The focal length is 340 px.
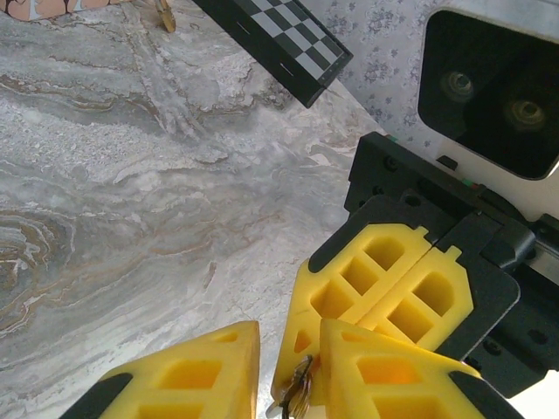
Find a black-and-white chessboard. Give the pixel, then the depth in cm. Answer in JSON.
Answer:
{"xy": [279, 39], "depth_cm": 46.5}

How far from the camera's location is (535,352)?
0.398ft

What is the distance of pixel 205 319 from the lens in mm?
252

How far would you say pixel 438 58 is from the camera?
0.097 meters

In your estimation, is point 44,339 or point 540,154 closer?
point 540,154

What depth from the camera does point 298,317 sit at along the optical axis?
102 millimetres

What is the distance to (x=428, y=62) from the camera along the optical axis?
10.0 cm

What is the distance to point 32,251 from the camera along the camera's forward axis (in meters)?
0.209

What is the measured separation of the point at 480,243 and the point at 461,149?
41 mm

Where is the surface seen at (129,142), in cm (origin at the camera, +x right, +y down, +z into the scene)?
(-13.1, -5.7, 29.0)

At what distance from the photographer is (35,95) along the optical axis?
0.262 m

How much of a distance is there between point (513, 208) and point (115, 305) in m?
0.225

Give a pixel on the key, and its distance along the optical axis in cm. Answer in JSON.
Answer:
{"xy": [299, 393], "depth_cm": 9.0}

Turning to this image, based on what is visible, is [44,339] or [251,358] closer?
[251,358]

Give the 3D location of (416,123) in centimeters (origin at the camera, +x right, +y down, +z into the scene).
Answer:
(26.4, -17.2, 67.9)

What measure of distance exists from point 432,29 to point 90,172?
0.250m

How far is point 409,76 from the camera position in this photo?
64.3 cm

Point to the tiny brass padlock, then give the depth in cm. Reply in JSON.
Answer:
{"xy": [164, 13], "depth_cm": 38.2}

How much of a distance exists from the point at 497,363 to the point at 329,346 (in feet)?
0.315

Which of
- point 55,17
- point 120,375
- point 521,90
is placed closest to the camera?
point 120,375
